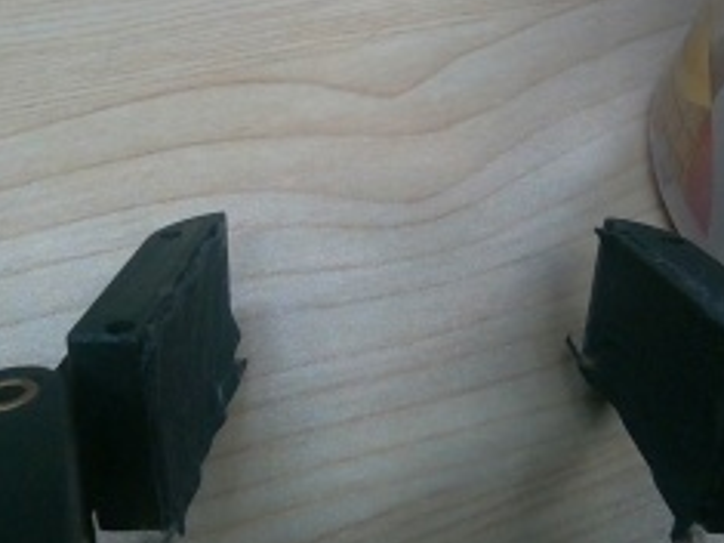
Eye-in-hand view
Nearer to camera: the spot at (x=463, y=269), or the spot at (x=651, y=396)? Going with the spot at (x=651, y=396).
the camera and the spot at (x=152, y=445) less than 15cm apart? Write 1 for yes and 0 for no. 1
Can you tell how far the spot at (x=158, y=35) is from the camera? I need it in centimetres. Estimated at 13.6cm.
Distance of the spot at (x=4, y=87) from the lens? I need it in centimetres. Maybe 12.9cm.
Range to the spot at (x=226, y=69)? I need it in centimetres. 13.3cm or so.
